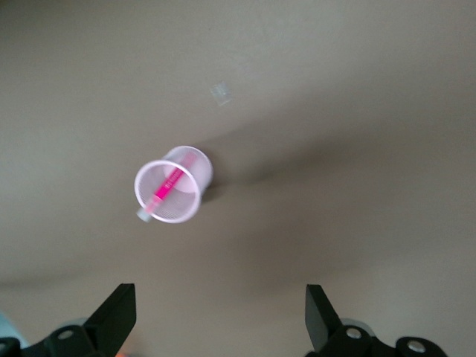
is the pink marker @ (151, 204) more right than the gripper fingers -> no
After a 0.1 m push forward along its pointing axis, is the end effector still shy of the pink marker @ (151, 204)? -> yes
